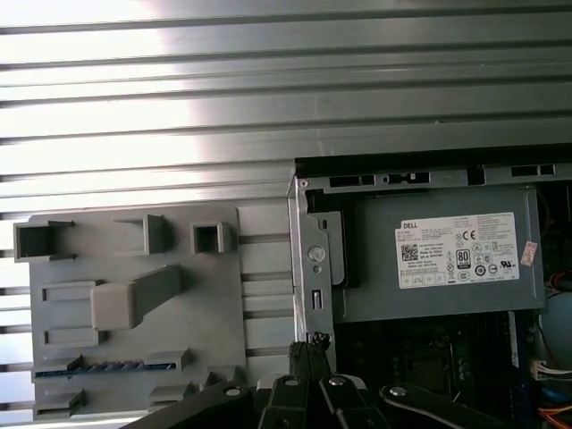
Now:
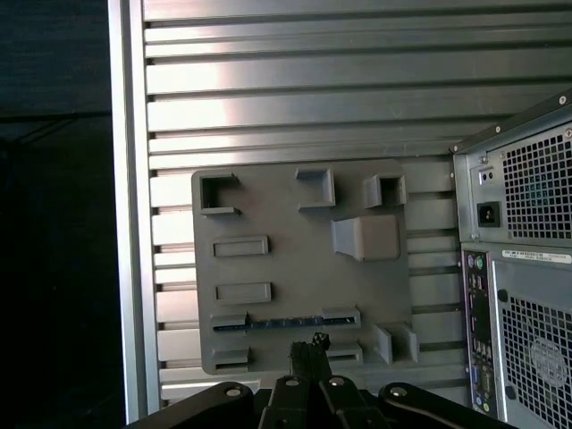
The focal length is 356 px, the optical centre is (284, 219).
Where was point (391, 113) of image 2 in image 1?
[229, 156]
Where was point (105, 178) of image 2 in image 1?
hidden
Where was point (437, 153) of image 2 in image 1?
[274, 195]
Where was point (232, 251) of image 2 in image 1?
[63, 296]
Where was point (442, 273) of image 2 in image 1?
[280, 315]
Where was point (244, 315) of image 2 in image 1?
[74, 358]
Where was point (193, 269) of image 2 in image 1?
[30, 312]
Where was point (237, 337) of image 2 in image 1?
[70, 380]
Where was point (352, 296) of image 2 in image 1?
[184, 339]
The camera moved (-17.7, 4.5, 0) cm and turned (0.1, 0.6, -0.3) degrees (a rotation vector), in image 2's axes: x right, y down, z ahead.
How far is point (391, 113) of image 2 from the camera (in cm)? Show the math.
Match in image 1: (229, 156)
Lens distortion: small
Without the rotation = (229, 156) rotated by (-0.1, -0.6, 0.3) degrees = (226, 156)
Shift in x = 226 − 391 = -165 px
Pixels from centre = 226 − 284 = -58 px
Depth = (focal length × move right − pixels from centre × move ahead) ÷ shift = (356 × (-17.7) − (-58) × 0) ÷ (-165) = (-6301.2 − 0) ÷ (-165) = -6301.2 ÷ (-165) = 38.2 cm
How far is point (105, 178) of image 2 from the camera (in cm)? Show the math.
Match in image 1: hidden, so can't triangulate
Estimated depth ≈ 120.0 cm
